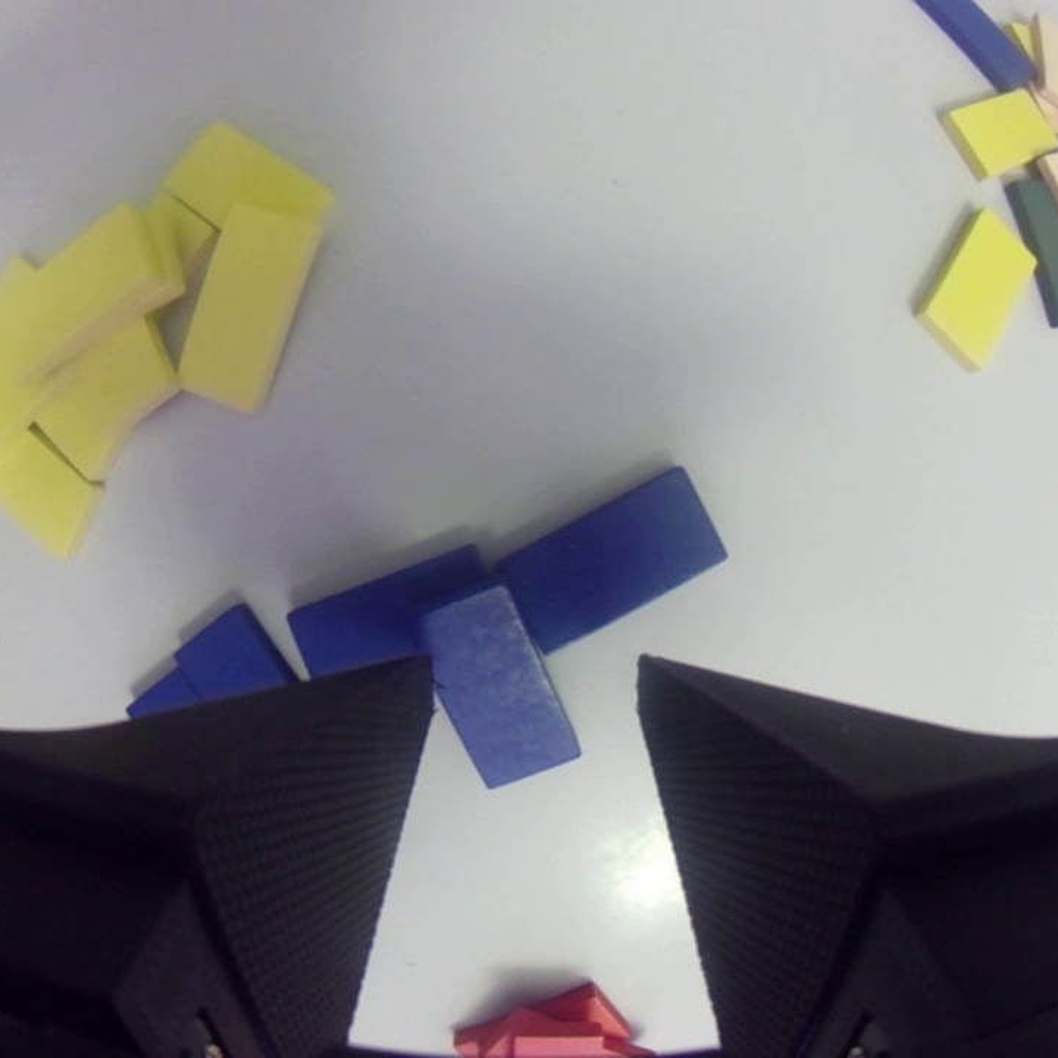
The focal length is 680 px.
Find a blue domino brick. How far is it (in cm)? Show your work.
Pixel: (638, 545)
Edge pixels: (519, 610), (704, 511)
Size in pixels = √((704 − 519)² + (610 − 511)²) = 210 px
True size ≈ 4.1 cm
Depth = focal length × true size / size in pixels = 680 × 4.1 / 210 = 13.3 cm
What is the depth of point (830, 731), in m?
0.074
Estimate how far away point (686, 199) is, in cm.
13.7
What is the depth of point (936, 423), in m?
0.139
